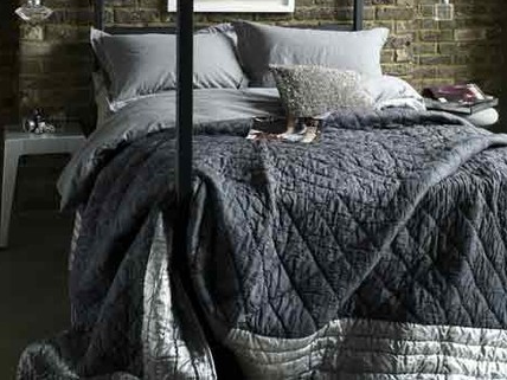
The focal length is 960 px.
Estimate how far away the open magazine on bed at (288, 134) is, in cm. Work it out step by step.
Edges: (248, 130), (320, 131)
True size ≈ 29.1 cm
Size in the image = √((320 - 248)² + (131 - 130)²) = 72 px
Depth = focal length × true size / size in the image = 960 × 29.1 / 72 = 388.0 cm
